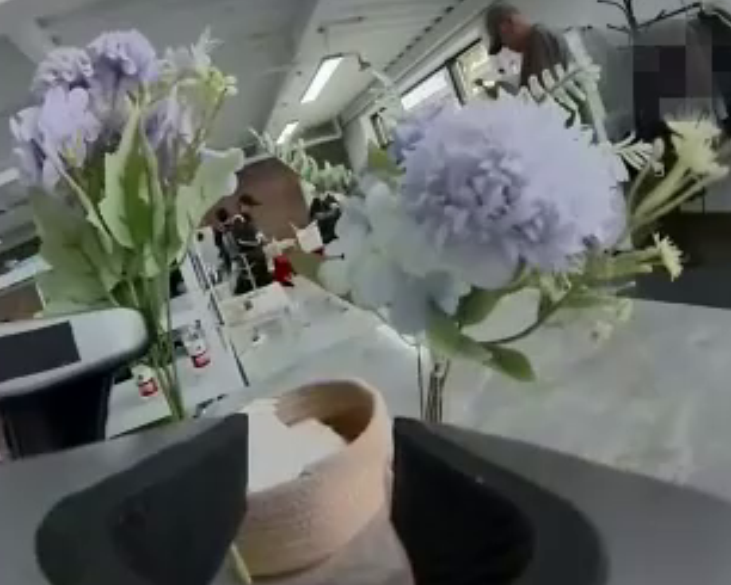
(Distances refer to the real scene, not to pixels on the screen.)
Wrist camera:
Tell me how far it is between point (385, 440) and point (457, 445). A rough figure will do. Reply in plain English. Around 8 inches.
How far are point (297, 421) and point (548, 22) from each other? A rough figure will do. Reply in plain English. The distance is about 147 inches.
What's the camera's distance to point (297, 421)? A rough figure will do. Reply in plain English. 14 inches or so.
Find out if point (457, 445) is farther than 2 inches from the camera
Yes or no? Yes.
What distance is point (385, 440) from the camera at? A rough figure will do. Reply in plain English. 12 inches or so.
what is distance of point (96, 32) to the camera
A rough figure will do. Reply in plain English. About 65 inches from the camera.
